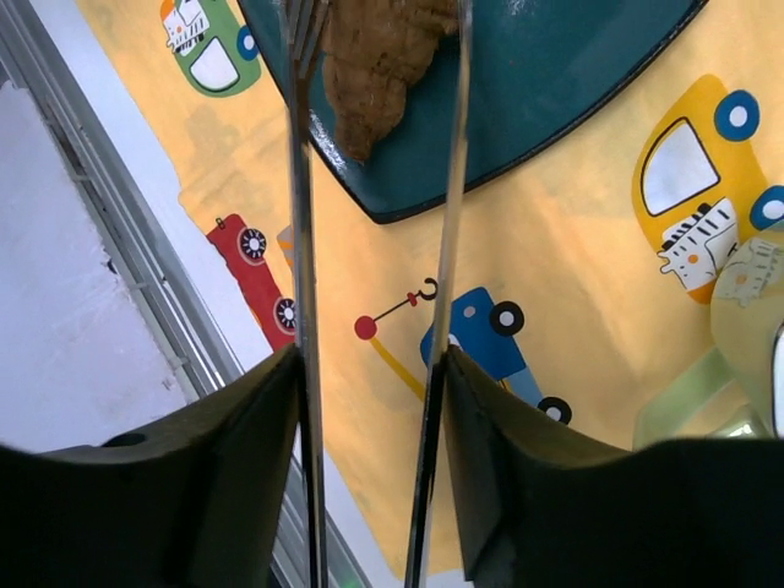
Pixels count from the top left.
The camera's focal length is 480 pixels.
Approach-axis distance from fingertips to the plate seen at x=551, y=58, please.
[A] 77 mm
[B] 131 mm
B
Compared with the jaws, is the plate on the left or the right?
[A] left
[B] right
B
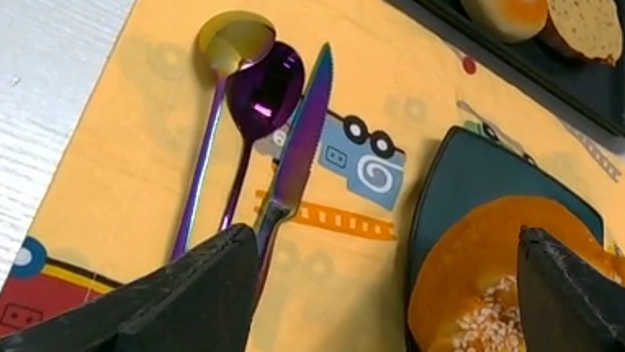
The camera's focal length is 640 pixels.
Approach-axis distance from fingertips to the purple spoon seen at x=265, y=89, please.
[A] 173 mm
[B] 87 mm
A
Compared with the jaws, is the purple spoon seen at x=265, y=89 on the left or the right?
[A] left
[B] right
A
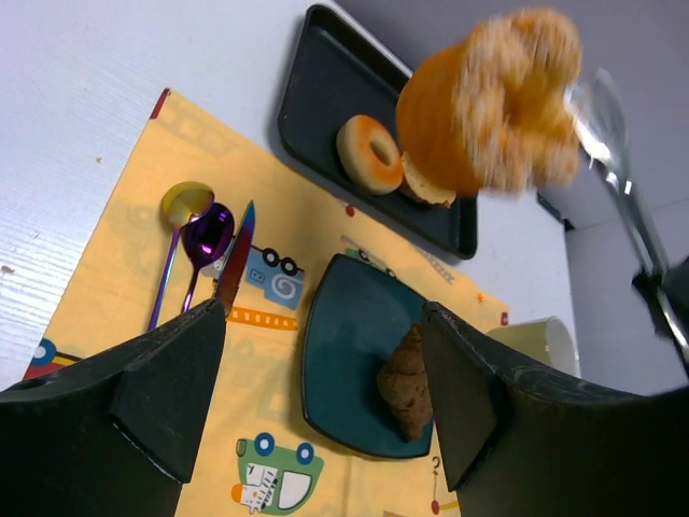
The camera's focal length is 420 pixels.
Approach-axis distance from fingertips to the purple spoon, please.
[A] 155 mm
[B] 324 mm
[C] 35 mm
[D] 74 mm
A
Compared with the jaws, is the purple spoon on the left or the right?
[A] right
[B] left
B
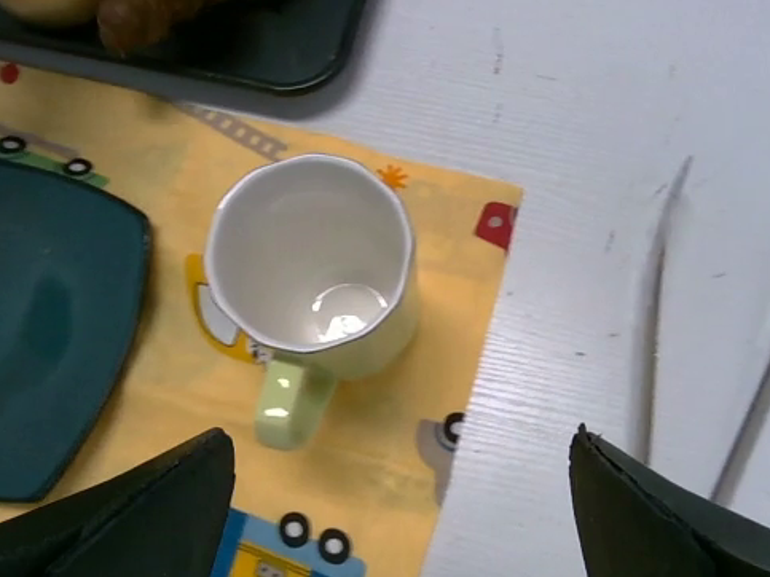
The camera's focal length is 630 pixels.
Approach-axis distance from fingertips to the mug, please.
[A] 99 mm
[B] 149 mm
B
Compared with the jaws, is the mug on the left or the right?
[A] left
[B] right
A
